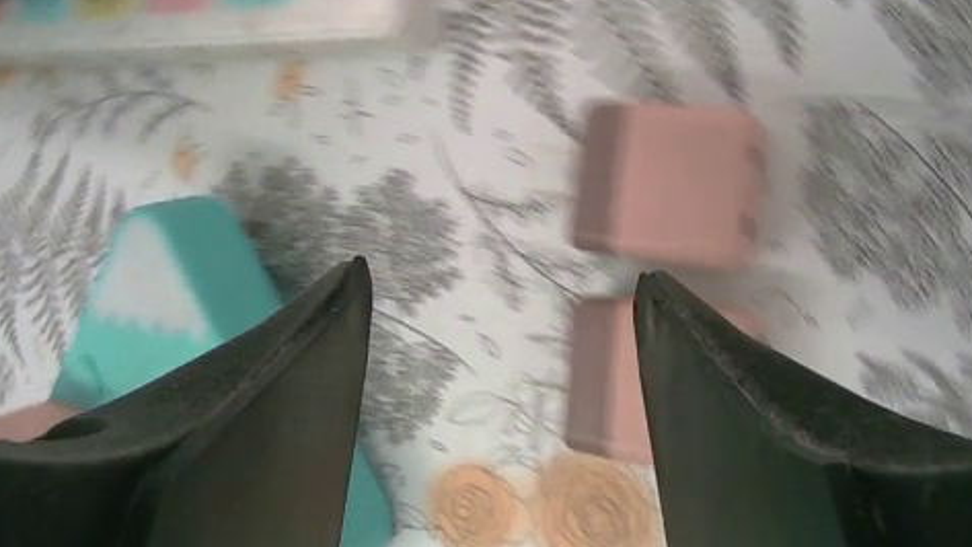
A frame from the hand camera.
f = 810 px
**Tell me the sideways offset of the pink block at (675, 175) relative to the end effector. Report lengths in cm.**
About 4.2 cm right.

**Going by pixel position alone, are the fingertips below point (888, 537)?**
No.

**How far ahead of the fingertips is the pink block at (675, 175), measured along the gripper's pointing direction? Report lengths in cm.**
The pink block at (675, 175) is 5.0 cm ahead.

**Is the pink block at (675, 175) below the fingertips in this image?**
No.

